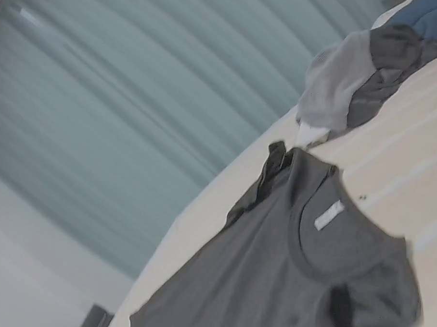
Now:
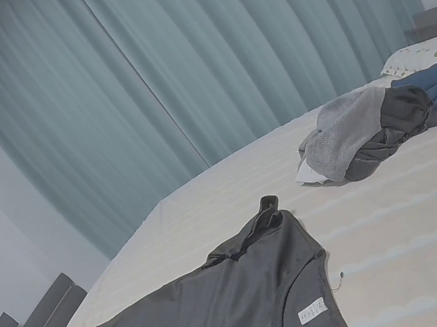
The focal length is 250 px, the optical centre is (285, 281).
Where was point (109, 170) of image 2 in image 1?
[123, 197]
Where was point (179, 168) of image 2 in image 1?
[188, 184]
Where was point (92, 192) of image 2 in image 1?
[111, 222]
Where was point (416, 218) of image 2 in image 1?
[436, 130]
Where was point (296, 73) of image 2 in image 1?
[285, 65]
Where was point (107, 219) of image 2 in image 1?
[130, 246]
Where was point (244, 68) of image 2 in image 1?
[233, 71]
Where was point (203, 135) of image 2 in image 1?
[207, 145]
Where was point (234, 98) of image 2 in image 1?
[229, 102]
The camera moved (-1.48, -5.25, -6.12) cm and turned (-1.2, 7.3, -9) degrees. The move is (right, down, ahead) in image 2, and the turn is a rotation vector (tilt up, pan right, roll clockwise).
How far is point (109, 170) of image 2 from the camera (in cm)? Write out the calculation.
Match in image 1: (123, 197)
Lens distortion: too large to triangulate
Depth by eye ≈ 170.1 cm
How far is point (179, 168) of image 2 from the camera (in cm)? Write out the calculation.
Match in image 1: (188, 184)
Lens distortion: too large to triangulate
Depth by eye ≈ 168.1 cm
